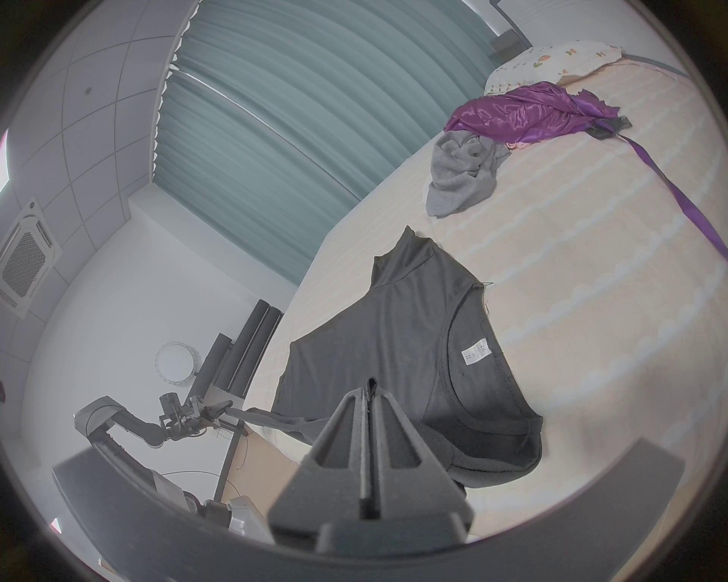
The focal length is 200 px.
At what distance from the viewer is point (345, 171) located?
4.981 ft

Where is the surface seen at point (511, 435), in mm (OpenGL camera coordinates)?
(123, -121, -116)

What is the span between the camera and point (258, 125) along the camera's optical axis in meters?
1.252

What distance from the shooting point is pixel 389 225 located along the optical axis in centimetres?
62.6

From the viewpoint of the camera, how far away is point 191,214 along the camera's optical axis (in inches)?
78.05

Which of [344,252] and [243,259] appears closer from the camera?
[344,252]

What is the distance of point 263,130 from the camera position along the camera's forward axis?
50.70 inches

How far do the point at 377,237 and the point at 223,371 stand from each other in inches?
85.69

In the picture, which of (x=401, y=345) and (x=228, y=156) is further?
(x=228, y=156)

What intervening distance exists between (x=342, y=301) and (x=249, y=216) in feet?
7.062

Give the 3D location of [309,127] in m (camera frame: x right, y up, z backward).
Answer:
(-0.430, 1.307, -1.265)

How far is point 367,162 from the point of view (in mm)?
1427

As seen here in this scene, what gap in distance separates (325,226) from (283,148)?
863mm

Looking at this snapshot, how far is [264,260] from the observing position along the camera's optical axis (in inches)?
100.82

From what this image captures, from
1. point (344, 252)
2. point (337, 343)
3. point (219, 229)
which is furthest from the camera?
point (219, 229)

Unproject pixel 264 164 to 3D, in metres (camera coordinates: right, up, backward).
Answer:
(-0.945, 1.201, -1.542)

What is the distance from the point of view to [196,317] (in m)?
1.872

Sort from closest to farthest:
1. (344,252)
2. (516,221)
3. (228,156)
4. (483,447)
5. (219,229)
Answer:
(483,447) → (516,221) → (344,252) → (228,156) → (219,229)

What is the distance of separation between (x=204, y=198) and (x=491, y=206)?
2839 millimetres

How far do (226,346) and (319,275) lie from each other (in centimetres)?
175.1

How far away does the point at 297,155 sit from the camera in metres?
1.460

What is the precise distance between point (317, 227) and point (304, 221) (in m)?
0.156

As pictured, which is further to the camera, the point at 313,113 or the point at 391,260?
the point at 313,113
